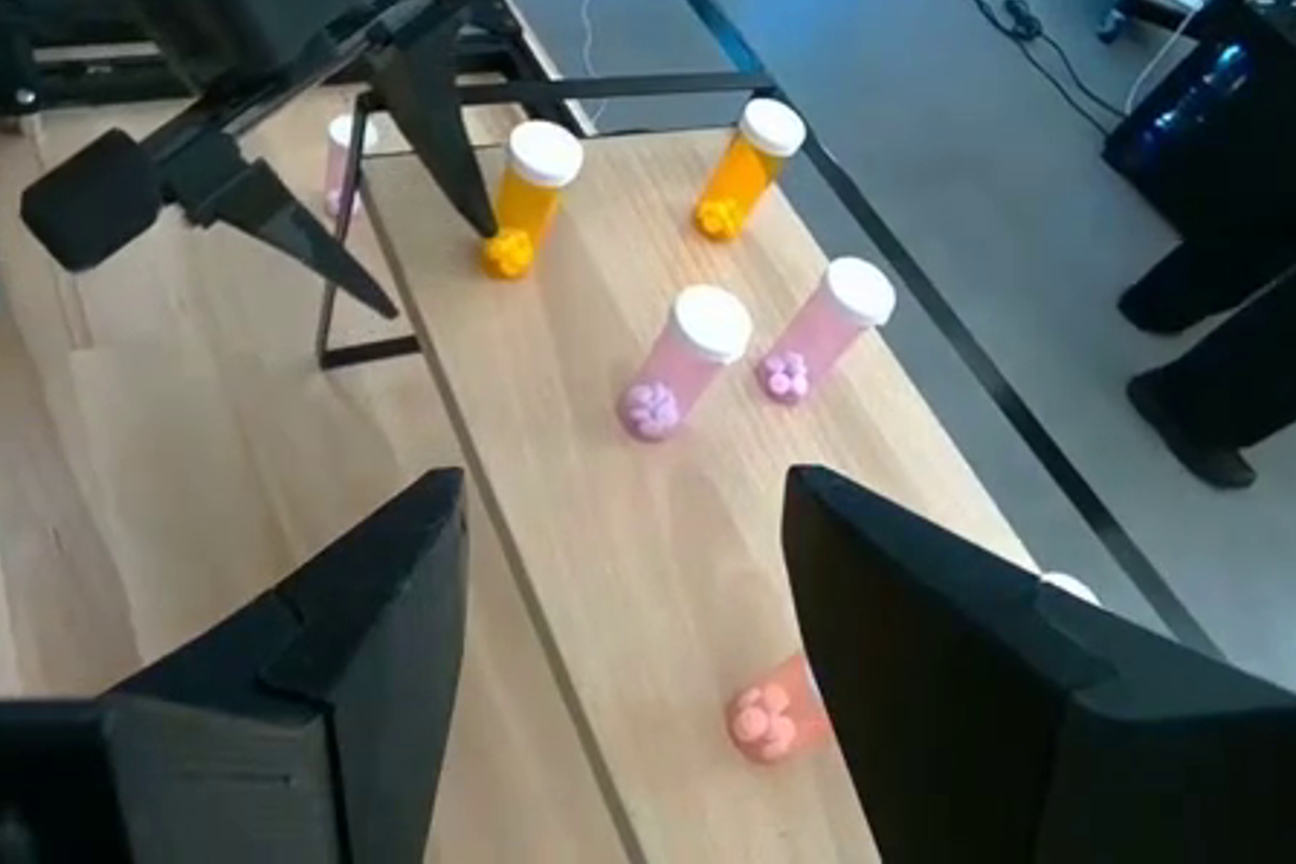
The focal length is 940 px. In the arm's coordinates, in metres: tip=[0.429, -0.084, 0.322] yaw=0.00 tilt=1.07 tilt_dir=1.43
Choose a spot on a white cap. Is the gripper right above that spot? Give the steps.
White cap: at (543, 149)
Going straight down, the gripper lands: below the picture
Error right in the picture ≈ 0.020 m
Error up in the picture ≈ 0.225 m
Picture right, in the arm's axes = (cos(yaw), sin(yaw)) = (cos(0.00), sin(0.00)) = (1.000, 0.000)
Picture up, in the arm's axes = (-sin(yaw), cos(yaw)) = (0.000, 1.000)
Move = error right · picture right + error up · picture up = 0.020 · (1.000, 0.000) + 0.225 · (0.000, 1.000) = (0.020, 0.225) m
Goal = tip + move = (0.429, -0.084) + (0.020, 0.225) = (0.449, 0.141) m
Length of the move = √(0.020² + 0.225²) = 0.226 m
Lined up (within 0.02 m)? 0.226 ≥ 0.02, so no
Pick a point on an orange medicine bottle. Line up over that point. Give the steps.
Orange medicine bottle: at (769, 140)
Going straight down, the gripper lands: below the picture
Error right in the picture ≈ 0.108 m
Error up in the picture ≈ 0.242 m
Picture right, in the arm's axes = (cos(yaw), sin(yaw)) = (cos(0.00), sin(0.00)) = (1.000, 0.000)
Picture up, in the arm's axes = (-sin(yaw), cos(yaw)) = (0.000, 1.000)
Move = error right · picture right + error up · picture up = 0.108 · (1.000, 0.000) + 0.242 · (0.000, 1.000) = (0.108, 0.242) m
Goal = tip + move = (0.429, -0.084) + (0.108, 0.242) = (0.537, 0.158) m
Length of the move = √(0.108² + 0.242²) = 0.265 m
Lined up to begin with (within 0.02 m)? 0.265 ≥ 0.02, so no
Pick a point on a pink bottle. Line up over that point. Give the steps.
Pink bottle: at (845, 311)
Going straight down, the gripper lands: below the picture
Error right in the picture ≈ 0.127 m
Error up in the picture ≈ 0.161 m
Picture right, in the arm's axes = (cos(yaw), sin(yaw)) = (cos(0.00), sin(0.00)) = (1.000, 0.000)
Picture up, in the arm's axes = (-sin(yaw), cos(yaw)) = (0.000, 1.000)
Move = error right · picture right + error up · picture up = 0.127 · (1.000, 0.000) + 0.161 · (0.000, 1.000) = (0.127, 0.161) m
Goal = tip + move = (0.429, -0.084) + (0.127, 0.161) = (0.556, 0.077) m
Length of the move = √(0.127² + 0.161²) = 0.205 m
Lined up to begin with (within 0.02 m)? 0.205 ≥ 0.02, so no
